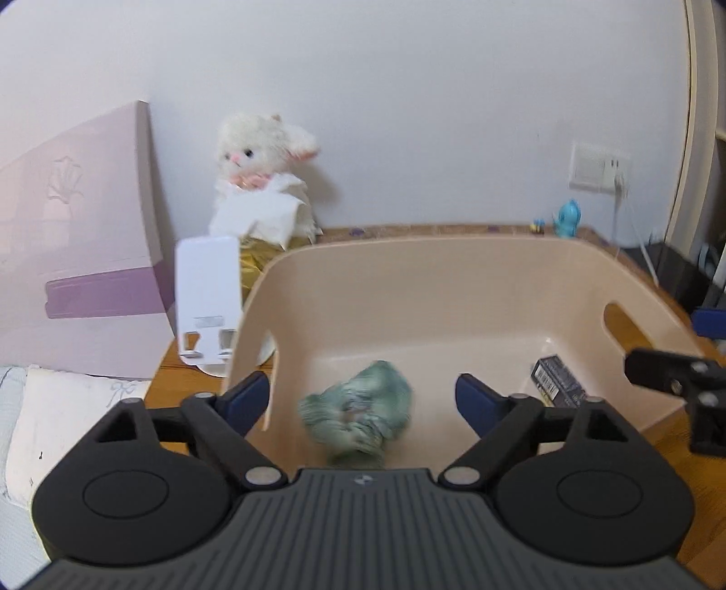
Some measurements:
Give the pixel coordinates of a beige plastic bin. -> (453,253)
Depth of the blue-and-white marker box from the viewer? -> This image doesn't seem to have a blue-and-white marker box in it.
Find a white plush lamb. Give the pixel, then the depth in centimetres. -> (261,181), 43.8 cm
How far away from the viewer does the surface at (521,443) sit? -> 7.2 cm
